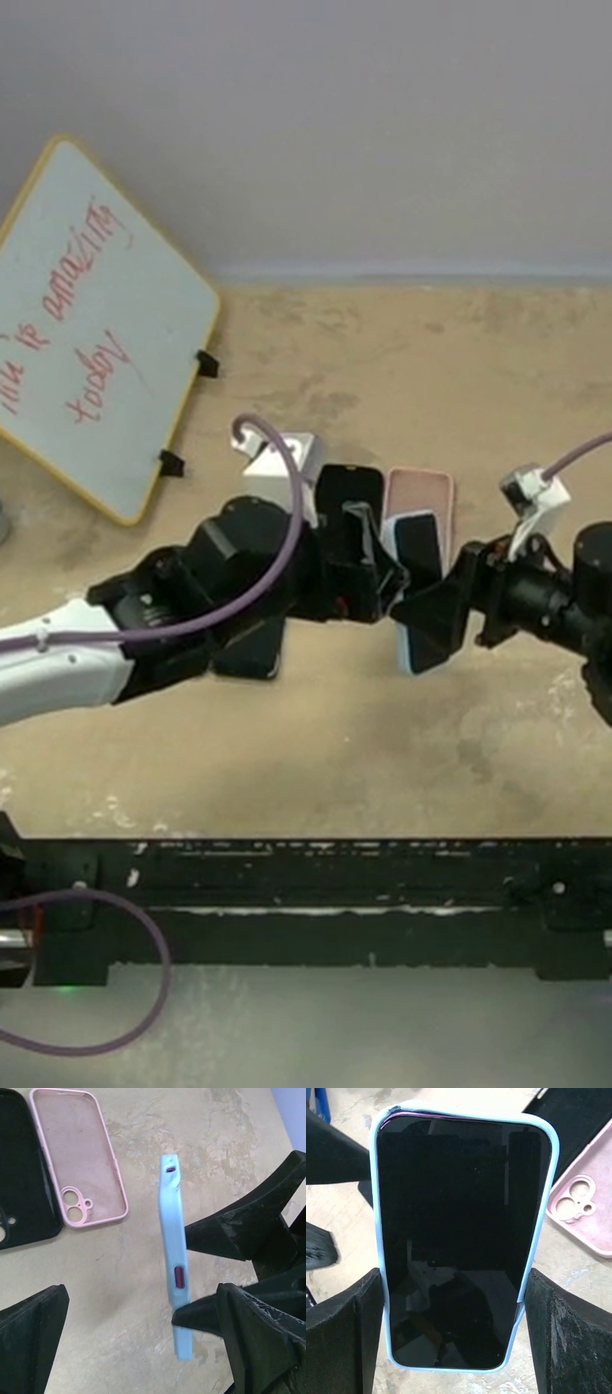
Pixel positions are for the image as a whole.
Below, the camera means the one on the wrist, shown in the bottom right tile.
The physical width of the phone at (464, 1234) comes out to 73 mm.
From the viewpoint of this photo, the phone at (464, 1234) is 125 mm away.
